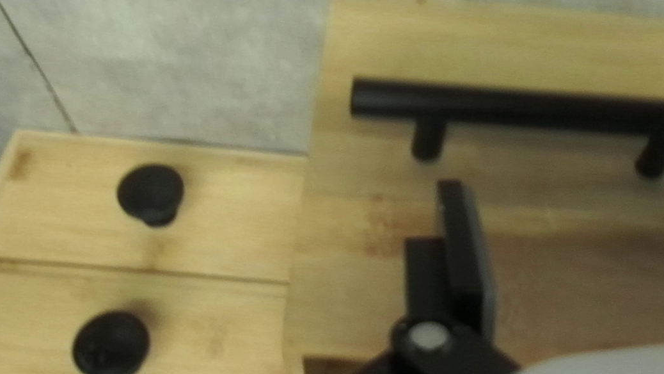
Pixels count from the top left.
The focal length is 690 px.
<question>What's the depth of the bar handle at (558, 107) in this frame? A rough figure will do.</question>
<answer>Somewhere near 8 in.</answer>
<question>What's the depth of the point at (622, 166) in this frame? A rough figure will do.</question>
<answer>Somewhere near 9 in.</answer>
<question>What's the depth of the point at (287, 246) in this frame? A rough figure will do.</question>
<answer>Somewhere near 14 in.</answer>
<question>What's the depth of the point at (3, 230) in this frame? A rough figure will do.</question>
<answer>Somewhere near 14 in.</answer>
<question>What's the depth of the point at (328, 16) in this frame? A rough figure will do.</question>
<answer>Somewhere near 11 in.</answer>
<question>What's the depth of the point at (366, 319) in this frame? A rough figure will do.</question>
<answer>Somewhere near 8 in.</answer>
